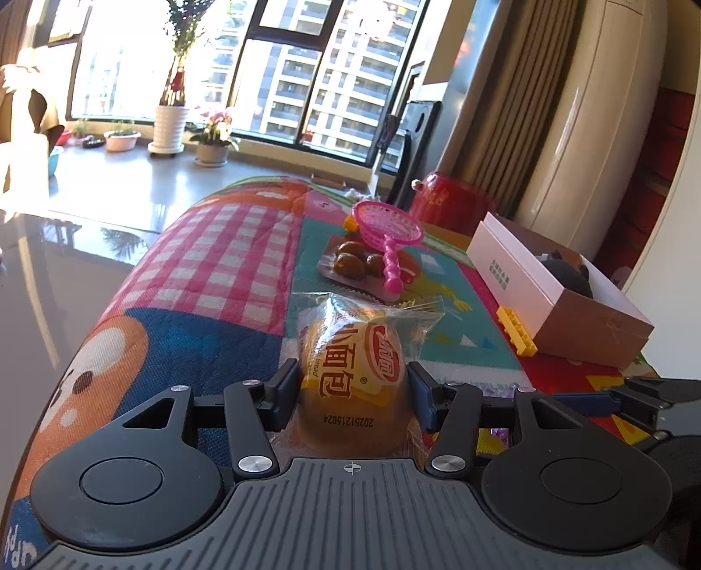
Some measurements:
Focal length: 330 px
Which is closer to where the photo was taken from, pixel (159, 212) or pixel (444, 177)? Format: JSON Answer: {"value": "pixel (444, 177)"}
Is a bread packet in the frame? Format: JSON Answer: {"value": true}
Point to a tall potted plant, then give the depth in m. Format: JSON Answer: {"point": [168, 127], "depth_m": 2.03}
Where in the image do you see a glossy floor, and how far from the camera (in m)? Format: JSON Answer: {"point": [87, 228], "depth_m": 1.12}
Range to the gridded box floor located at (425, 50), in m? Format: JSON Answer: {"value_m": null}
